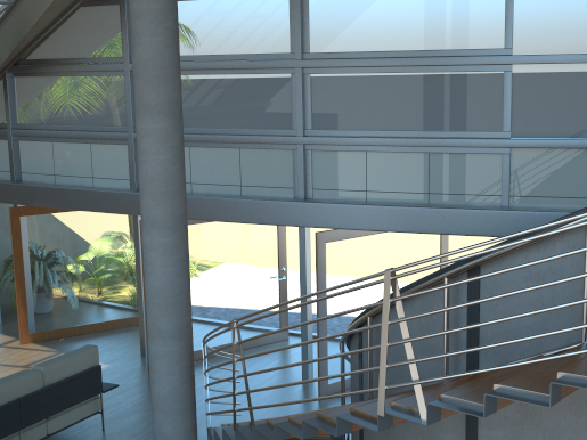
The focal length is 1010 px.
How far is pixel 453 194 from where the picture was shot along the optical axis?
11.3 m

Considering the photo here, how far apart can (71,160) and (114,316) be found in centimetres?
258

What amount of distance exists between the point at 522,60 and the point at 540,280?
204 inches

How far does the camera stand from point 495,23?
10859 millimetres

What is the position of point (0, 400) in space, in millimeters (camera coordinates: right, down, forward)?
(-2774, 1714, 9577)

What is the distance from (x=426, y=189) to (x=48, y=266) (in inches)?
237

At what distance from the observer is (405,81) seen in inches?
448

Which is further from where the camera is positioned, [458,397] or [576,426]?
[576,426]

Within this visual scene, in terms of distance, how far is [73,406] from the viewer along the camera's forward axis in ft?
34.6

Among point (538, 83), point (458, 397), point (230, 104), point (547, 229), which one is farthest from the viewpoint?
point (230, 104)

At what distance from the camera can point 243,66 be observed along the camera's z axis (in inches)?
481

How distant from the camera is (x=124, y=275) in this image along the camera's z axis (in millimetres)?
15253

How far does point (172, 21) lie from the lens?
8.10 meters

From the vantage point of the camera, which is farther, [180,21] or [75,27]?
[75,27]

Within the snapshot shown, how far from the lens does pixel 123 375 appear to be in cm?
1290

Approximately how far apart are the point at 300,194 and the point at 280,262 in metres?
2.29

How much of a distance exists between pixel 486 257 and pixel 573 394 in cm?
99

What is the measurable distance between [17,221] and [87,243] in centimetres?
108

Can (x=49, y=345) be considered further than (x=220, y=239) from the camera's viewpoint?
Yes

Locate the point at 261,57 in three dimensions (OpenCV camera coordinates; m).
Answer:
(-0.37, -1.92, 12.13)

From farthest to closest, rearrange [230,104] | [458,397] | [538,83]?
[230,104]
[538,83]
[458,397]

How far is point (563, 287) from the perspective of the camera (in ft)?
19.6

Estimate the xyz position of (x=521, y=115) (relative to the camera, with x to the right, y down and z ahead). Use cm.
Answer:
(245, -112, 1089)
